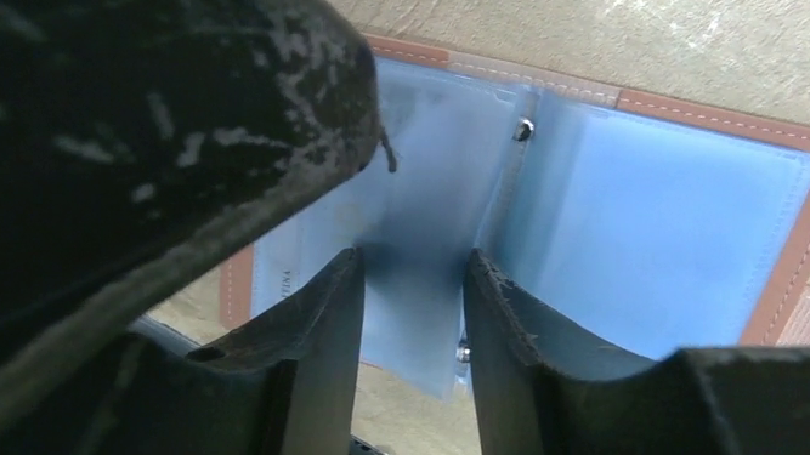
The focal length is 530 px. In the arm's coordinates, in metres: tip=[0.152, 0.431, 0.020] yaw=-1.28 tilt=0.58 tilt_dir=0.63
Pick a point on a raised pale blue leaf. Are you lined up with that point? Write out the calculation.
Raised pale blue leaf: at (419, 214)
Going straight down, the gripper lands at: (416, 262)
Offset right in the image ≈ 0.001 m
Offset up in the image ≈ 0.014 m
Image right, in the arm's axes = (cos(yaw), sin(yaw)) = (cos(-1.28), sin(-1.28)) = (0.287, -0.958)
Image up, in the arm's axes = (-sin(yaw), cos(yaw)) = (0.958, 0.287)
Move = offset right · image right + offset up · image up = 0.001 · (0.287, -0.958) + 0.014 · (0.958, 0.287) = (0.014, 0.003) m
Goal = tip + move = (0.152, 0.431) + (0.014, 0.003) = (0.166, 0.434) m
Distance to move = √(0.014² + 0.003²) = 0.014 m
Lined up (within 0.02 m)? 0.014 < 0.02, so yes
